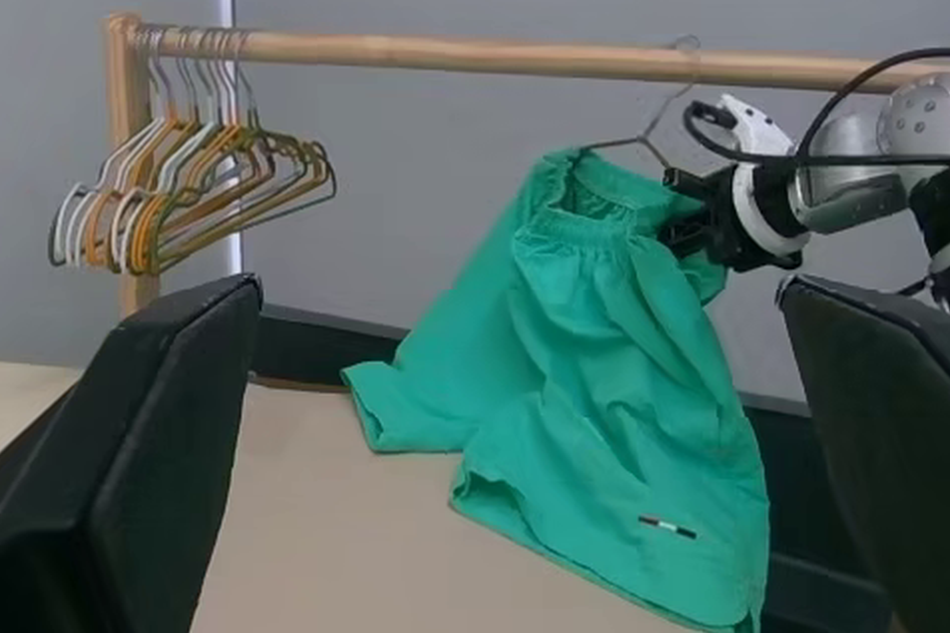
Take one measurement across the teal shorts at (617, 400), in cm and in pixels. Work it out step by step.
Real span ≈ 24.1 cm
Edges: (533, 549), (702, 251)
Span in pixels = √((702 − 533)² + (549 − 251)²) = 343 px
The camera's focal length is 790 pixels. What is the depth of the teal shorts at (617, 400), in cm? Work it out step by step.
Distance = focal length × real span / span in pixels = 790 × 24.1 / 343 = 55.5 cm
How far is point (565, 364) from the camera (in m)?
0.61
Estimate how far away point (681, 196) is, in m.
0.57
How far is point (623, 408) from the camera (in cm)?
56.5
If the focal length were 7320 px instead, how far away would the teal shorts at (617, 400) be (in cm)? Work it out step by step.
Distance = focal length × real span / span in pixels = 7320 × 24.1 / 343 = 514.3 cm
